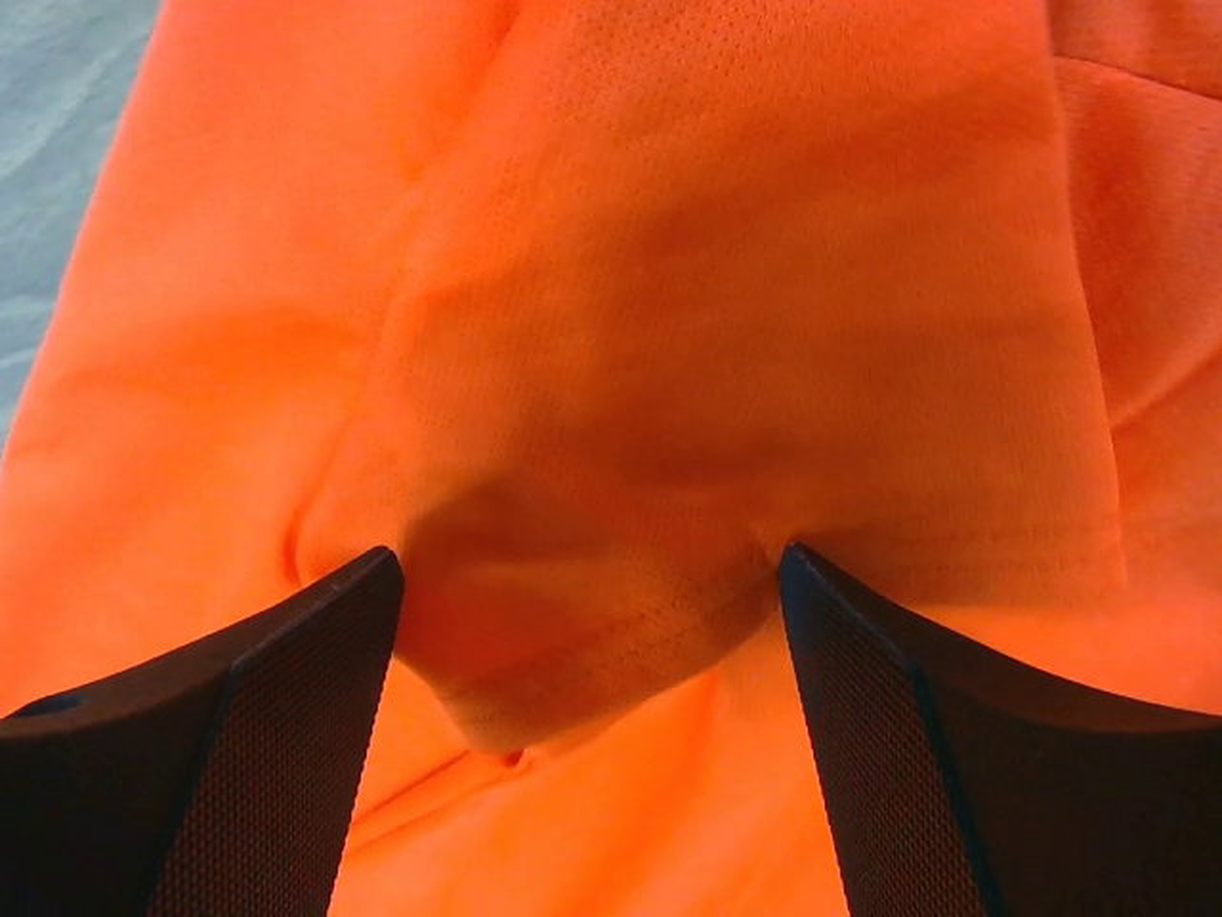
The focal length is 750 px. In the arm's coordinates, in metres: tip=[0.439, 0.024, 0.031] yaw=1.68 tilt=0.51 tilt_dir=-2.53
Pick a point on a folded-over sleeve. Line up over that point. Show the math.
Folded-over sleeve: at (631, 478)
Spot straight below the gripper: (585, 561)
Offset right in the image: about 0.009 m
Offset up in the image: about 0.019 m
Image right, in the arm's axes = (cos(yaw), sin(yaw)) = (cos(1.68), sin(1.68)) = (-0.109, 0.994)
Image up, in the arm's axes = (-sin(yaw), cos(yaw)) = (-0.994, -0.109)
Move = offset right * image right + offset up * image up = 0.009 * (-0.109, 0.994) + 0.019 * (-0.994, -0.109) = (-0.020, 0.007) m
Goal = tip + move = (0.439, 0.024) + (-0.020, 0.007) = (0.419, 0.031) m
Length of the move = sqrt((-0.020)^2 + 0.007^2) = 0.021 m
Lined up already (within 0.02 m)? 0.021 >= 0.02, so no
